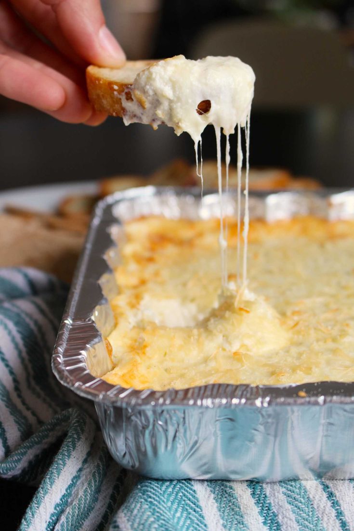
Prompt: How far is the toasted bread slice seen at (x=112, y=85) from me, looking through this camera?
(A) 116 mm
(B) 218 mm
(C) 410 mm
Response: C

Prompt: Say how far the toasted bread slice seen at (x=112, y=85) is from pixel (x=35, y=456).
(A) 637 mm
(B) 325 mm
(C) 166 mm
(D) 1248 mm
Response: C

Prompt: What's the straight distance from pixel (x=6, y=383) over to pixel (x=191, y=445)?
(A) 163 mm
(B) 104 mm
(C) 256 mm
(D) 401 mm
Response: B

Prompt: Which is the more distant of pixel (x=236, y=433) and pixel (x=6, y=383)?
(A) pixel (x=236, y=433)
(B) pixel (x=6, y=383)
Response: B

